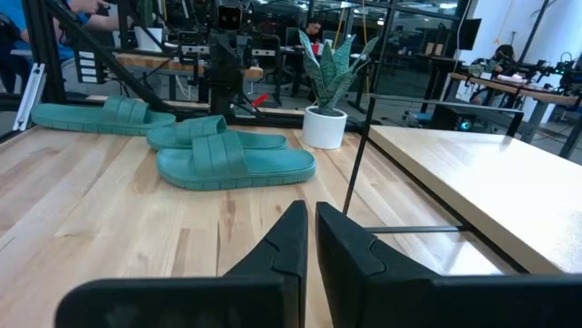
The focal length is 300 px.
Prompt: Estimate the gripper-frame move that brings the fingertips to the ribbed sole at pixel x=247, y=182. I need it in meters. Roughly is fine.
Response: Move 0.08m to the left, 0.14m down and 0.32m forward.

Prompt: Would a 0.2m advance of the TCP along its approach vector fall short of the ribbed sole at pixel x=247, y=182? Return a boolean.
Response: true

